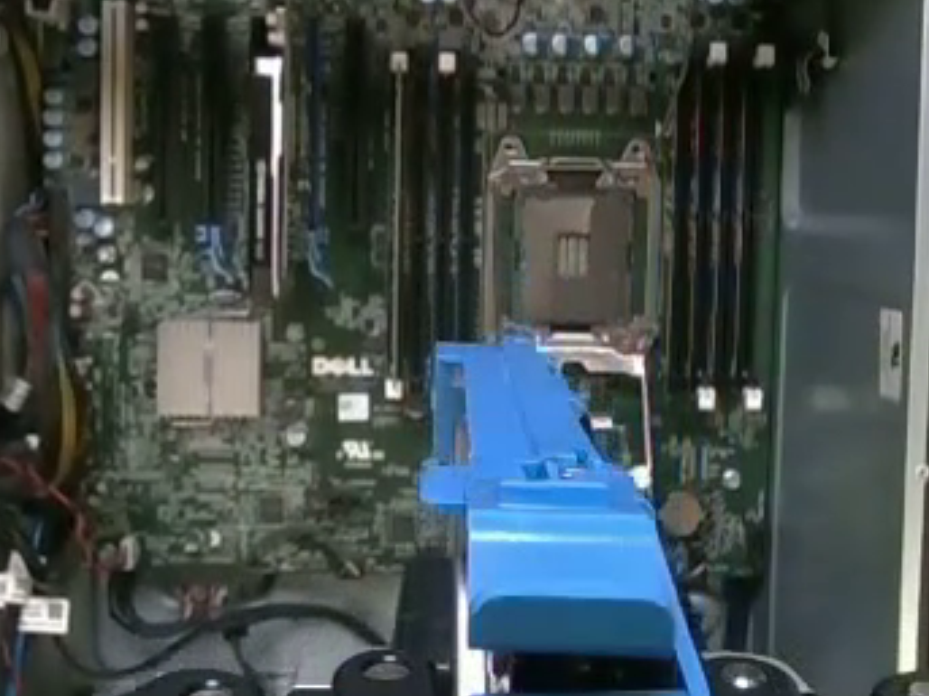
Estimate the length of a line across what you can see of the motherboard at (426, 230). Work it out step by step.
True size ≈ 31.5 cm
Opposite edges: (66, 230), (773, 230)
Apparent size = 773 - 66 = 707 px
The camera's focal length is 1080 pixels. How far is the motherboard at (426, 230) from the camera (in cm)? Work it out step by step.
Depth = focal length × true size / apparent size = 1080 × 31.5 / 707 = 48.1 cm
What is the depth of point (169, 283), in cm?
47.6
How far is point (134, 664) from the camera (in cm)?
49.7
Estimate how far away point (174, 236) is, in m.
0.475
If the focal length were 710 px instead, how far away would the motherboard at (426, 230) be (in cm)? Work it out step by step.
Depth = focal length × true size / apparent size = 710 × 31.5 / 707 = 31.6 cm
